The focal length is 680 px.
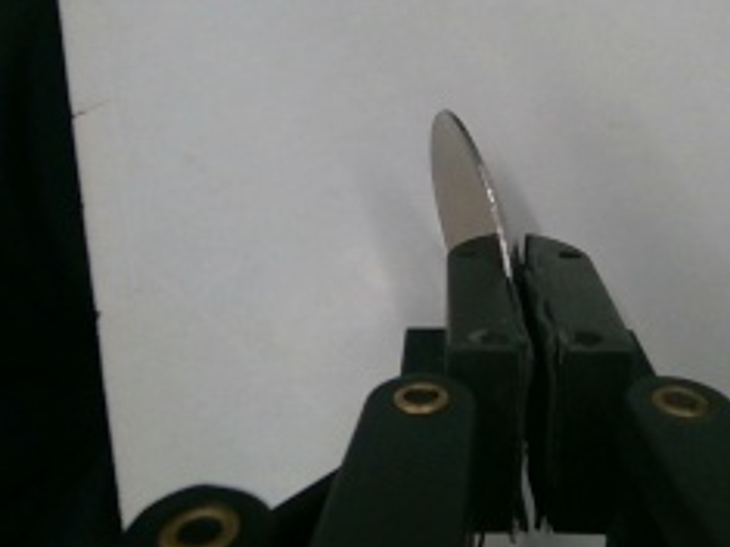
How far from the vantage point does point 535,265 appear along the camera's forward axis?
0.091 meters

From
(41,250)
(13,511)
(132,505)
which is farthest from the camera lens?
(41,250)

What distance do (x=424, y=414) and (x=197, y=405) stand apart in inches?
2.57

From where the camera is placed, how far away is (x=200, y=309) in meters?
0.130

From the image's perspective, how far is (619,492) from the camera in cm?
7.1

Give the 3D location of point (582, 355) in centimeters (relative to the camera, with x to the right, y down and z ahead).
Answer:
(2.4, 0.9, 7.1)

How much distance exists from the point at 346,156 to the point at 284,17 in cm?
4.6

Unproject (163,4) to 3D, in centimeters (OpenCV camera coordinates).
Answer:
(-4.9, -6.7, 17.0)

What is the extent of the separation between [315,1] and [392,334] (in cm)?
8.8

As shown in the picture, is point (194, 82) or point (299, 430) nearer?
point (299, 430)

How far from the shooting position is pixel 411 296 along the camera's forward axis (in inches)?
4.86

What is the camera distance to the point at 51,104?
26.2cm

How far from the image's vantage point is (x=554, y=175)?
129 millimetres

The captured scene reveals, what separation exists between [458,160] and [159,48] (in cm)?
8.2

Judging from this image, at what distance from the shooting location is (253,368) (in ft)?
0.404

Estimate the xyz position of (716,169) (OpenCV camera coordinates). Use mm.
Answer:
(68, -20, 124)

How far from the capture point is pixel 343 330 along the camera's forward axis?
12.3cm

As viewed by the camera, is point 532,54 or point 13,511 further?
point 13,511

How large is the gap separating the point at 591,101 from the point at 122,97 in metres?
0.104

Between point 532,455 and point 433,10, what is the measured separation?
111 mm

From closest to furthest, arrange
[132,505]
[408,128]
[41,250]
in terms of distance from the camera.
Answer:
[132,505] → [408,128] → [41,250]

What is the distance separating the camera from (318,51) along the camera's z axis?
0.507 feet

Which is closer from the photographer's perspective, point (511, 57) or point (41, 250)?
point (511, 57)
